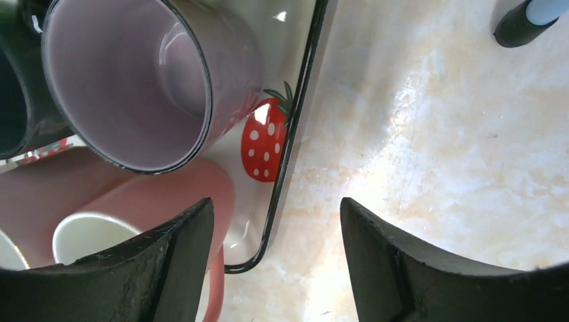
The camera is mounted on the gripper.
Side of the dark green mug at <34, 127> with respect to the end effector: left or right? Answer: Pretty sure it's left.
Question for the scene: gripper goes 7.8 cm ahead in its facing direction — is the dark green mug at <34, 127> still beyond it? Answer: no
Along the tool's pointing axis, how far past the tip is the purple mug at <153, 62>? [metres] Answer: Around 0.101 m forward.
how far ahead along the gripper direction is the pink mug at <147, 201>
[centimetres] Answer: Roughly 0.7 cm.
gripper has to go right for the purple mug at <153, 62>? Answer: no
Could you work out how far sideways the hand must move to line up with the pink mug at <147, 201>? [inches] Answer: My estimate is 2.9 in left.
